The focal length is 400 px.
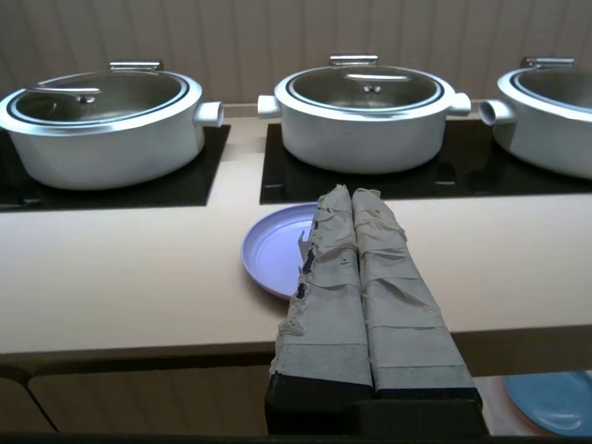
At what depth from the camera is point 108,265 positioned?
0.530 meters

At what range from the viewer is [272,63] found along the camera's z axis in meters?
0.924

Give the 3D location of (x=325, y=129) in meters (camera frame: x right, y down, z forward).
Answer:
(0.049, -0.151, 0.659)

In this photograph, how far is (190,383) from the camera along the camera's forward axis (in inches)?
17.29

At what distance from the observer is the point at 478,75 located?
96.0cm

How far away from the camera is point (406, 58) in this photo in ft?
3.060

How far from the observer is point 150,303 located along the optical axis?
1.541 feet

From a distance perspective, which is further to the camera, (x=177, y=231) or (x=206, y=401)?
(x=177, y=231)

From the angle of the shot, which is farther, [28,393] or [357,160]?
[357,160]

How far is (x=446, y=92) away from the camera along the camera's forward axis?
712mm

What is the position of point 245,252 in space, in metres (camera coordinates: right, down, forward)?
(-0.061, 0.038, 0.500)

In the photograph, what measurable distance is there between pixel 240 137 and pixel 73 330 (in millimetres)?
520

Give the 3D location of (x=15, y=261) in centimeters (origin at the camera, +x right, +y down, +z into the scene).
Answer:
(-36.9, 5.2, 54.4)

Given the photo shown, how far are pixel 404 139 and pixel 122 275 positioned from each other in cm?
46.4

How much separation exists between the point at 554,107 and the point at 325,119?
0.380 meters

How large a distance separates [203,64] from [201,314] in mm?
671

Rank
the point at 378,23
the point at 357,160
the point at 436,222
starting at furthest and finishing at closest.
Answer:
1. the point at 378,23
2. the point at 357,160
3. the point at 436,222

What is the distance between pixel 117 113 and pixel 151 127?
0.253 meters

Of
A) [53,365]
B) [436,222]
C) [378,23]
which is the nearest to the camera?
[53,365]

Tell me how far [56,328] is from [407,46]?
0.872 meters

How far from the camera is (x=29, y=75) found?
0.973 meters

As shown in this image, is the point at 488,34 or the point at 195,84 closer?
the point at 195,84

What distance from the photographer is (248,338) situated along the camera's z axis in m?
0.420
